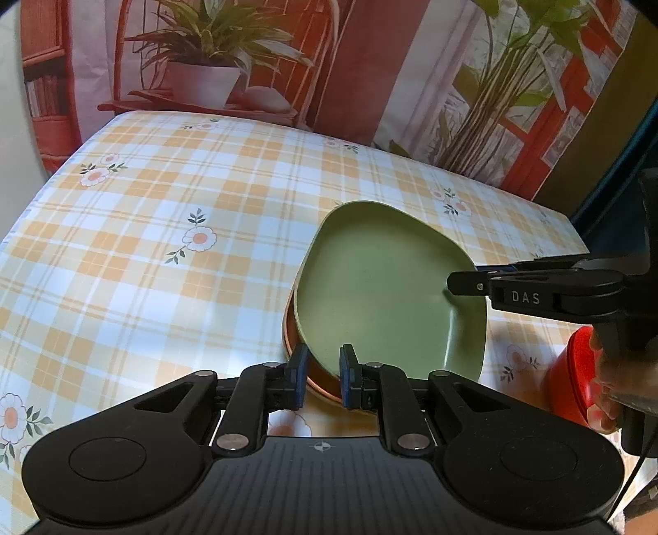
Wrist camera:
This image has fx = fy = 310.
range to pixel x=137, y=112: 392 mm
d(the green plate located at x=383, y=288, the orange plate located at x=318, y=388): 89 mm
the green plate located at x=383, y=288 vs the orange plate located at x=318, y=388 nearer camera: the orange plate
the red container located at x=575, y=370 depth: 197 mm
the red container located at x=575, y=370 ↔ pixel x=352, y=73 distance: 520 mm
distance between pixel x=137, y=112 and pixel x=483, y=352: 578 mm
